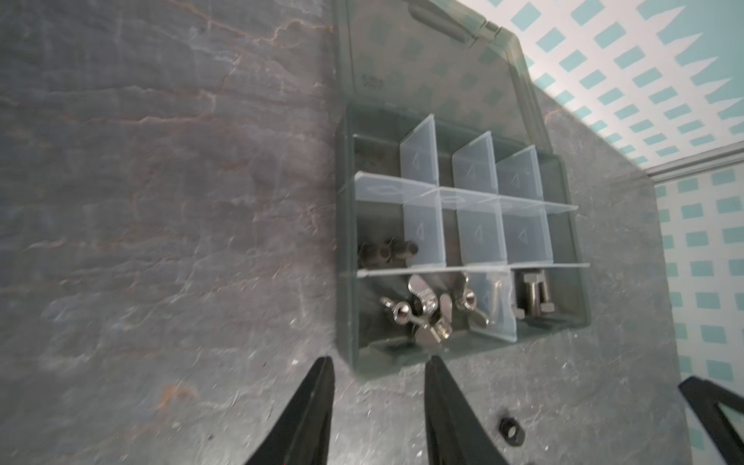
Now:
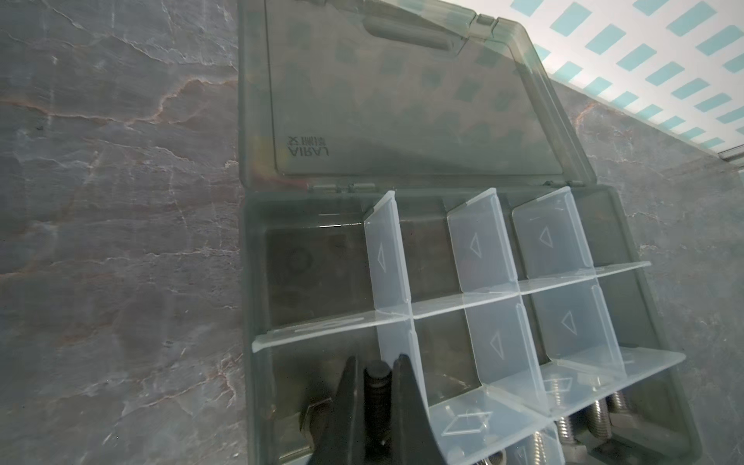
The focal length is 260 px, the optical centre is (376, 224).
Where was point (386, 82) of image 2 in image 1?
[420, 55]
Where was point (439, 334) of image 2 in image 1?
hidden
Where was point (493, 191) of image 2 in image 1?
[489, 133]
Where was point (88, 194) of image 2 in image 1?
[232, 80]
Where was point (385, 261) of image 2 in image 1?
[420, 161]
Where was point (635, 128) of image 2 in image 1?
[586, 134]
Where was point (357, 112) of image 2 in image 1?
[400, 71]
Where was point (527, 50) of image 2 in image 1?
[518, 57]
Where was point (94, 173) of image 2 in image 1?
[236, 68]
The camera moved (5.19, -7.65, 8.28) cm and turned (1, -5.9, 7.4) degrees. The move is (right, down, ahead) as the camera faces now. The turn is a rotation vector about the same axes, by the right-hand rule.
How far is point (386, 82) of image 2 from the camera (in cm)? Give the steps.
In image 1: (420, 55)
Lens distortion: small, but non-square pixels can throw off triangulation
Estimated depth ≈ 23.2 cm
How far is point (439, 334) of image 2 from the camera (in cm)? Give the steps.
In image 1: hidden, so can't triangulate
Estimated depth ≈ 19.0 cm
